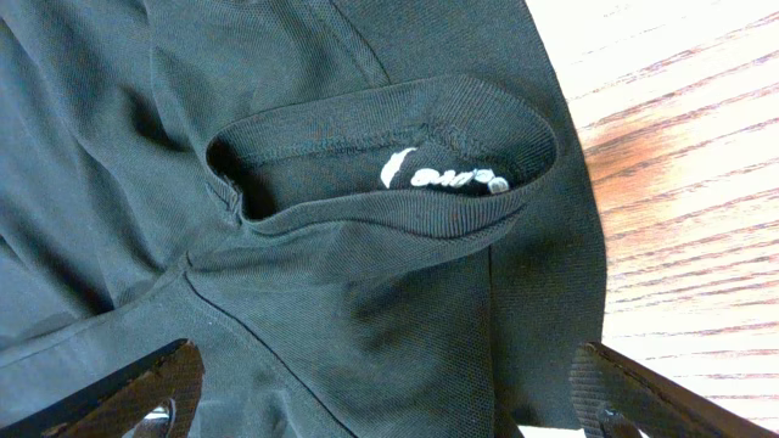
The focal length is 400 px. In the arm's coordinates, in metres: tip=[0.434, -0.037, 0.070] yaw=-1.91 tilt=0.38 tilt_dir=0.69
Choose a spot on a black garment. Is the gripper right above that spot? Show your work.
Black garment: pixel (387, 309)
Spot straight below the gripper: (443, 265)
Gap right in the image ≈ -0.022 m
Gap up in the image ≈ -0.022 m
Image right, in the arm's axes = (cos(yaw), sin(yaw)) = (cos(-1.91), sin(-1.91)) = (-0.333, -0.943)
Image up, in the arm's axes = (-sin(yaw), cos(yaw)) = (0.943, -0.333)
Move = gap right × image right + gap up × image up = -0.022 × (-0.333, -0.943) + (-0.022) × (0.943, -0.333) = (-0.013, 0.028) m
Goal = tip + move = (0.434, -0.037) + (-0.013, 0.028) = (0.421, -0.009) m
Distance to move = √((-0.013)² + 0.028²) = 0.031 m
Lined up (within 0.02 m)? 0.031 ≥ 0.02, so no
